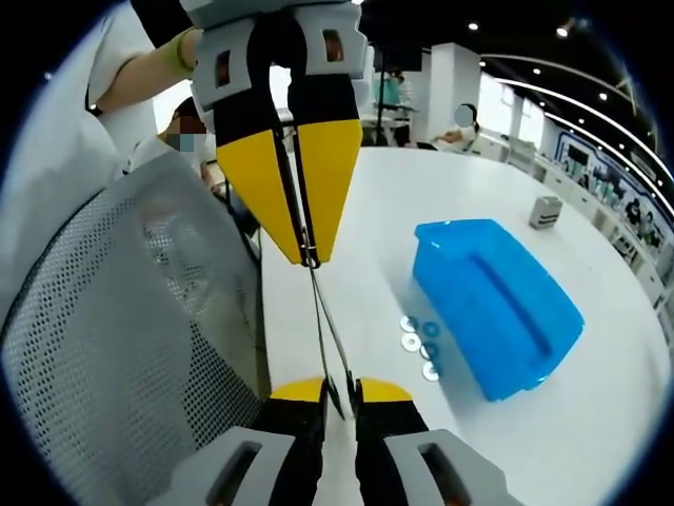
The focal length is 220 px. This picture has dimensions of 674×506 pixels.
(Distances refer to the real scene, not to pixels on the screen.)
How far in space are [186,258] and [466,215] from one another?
1.287 feet

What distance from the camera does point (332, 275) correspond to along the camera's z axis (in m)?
0.222

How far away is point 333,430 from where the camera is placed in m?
0.118

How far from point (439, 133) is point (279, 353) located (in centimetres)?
431.1

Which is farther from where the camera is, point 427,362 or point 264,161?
point 427,362

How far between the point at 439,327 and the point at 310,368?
0.371ft

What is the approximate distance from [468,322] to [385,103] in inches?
76.81

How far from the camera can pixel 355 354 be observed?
0.526 feet

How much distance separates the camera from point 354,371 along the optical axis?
0.150 metres

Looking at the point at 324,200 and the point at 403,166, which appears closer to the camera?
the point at 324,200

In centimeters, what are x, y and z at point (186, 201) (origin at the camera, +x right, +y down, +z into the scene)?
(-14.1, -6.4, 16.3)

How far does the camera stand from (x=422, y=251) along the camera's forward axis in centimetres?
19.4

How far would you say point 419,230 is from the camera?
19.0 centimetres

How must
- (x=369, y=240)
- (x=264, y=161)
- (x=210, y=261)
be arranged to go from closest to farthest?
(x=264, y=161)
(x=210, y=261)
(x=369, y=240)

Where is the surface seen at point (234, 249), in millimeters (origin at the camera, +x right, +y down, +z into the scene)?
(-111, -23, 215)

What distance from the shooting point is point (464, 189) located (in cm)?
42.1

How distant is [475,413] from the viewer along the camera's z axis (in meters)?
0.117
